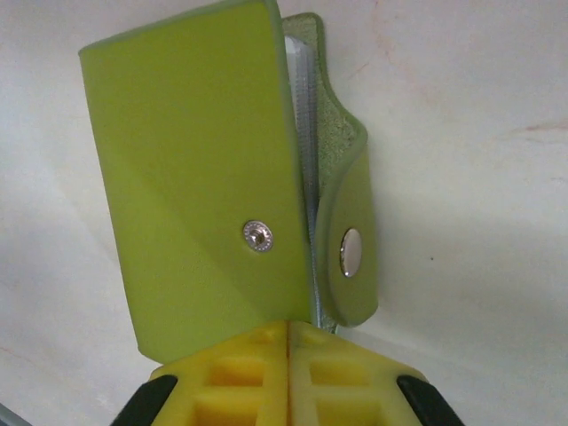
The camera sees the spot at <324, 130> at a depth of 91 millimeters.
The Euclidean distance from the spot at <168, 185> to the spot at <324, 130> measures 46 millimeters.
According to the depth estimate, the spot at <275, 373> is 65 millimeters from the camera.
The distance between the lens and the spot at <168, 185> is 99 millimeters.
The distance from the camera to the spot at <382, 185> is 92 millimeters.
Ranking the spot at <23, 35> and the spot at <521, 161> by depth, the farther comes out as the spot at <23, 35>.
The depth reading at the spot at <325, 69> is 90 millimeters.
